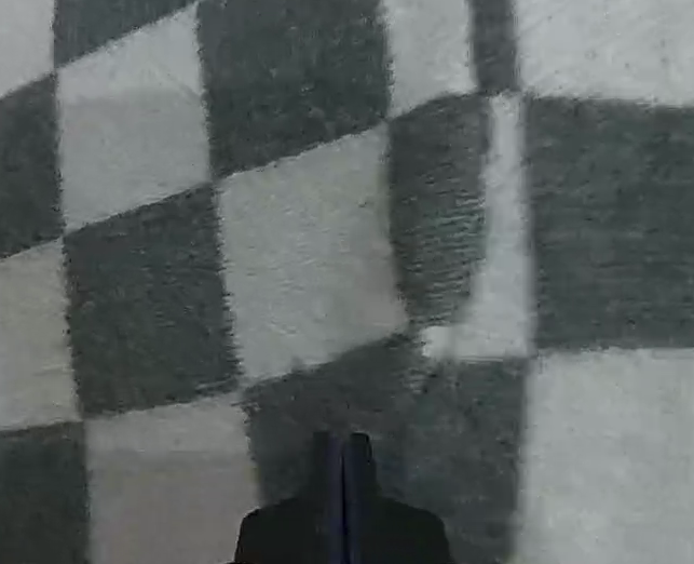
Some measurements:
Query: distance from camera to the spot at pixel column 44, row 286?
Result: 13.7cm
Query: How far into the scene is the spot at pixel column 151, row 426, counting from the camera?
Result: 12.6cm
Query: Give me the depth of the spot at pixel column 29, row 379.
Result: 13.5cm
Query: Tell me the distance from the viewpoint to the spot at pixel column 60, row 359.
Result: 13.3cm
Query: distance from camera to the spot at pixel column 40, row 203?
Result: 14.0cm
